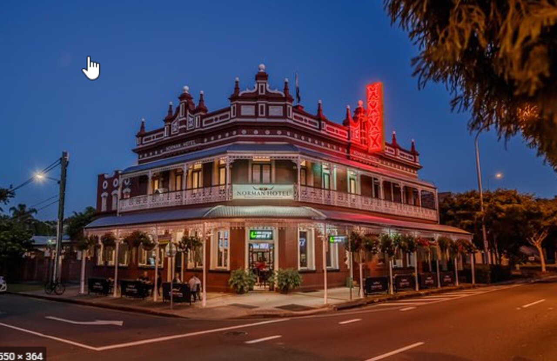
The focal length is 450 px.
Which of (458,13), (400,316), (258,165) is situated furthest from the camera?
(258,165)

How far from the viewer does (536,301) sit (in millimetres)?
19031

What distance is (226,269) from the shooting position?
24.3 metres

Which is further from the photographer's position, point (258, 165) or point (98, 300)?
point (258, 165)

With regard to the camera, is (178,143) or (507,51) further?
(178,143)

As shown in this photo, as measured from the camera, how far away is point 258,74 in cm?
2730

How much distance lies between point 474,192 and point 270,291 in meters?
27.8

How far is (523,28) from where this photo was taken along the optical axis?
9.96 feet

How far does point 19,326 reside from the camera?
13.4 m

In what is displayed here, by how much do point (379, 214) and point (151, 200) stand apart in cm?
1550

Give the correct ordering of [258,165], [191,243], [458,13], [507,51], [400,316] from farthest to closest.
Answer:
[258,165]
[191,243]
[400,316]
[458,13]
[507,51]

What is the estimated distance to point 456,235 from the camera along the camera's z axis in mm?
32875

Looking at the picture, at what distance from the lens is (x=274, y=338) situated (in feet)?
37.4

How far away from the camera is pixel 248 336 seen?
11891 mm

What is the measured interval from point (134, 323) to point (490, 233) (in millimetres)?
34023

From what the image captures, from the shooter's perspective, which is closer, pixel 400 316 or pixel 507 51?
pixel 507 51

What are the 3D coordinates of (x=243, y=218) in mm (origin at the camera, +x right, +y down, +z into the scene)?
(-1733, 1883, 22031)

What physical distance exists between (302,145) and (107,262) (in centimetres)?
1711

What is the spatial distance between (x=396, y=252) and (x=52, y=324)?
55.9 ft

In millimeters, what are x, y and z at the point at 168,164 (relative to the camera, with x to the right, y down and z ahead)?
(-6853, -987, 27672)

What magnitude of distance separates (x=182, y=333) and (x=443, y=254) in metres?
21.2

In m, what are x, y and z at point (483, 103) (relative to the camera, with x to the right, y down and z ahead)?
(2.02, -0.76, 4.40)

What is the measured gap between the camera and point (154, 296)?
21.3 meters
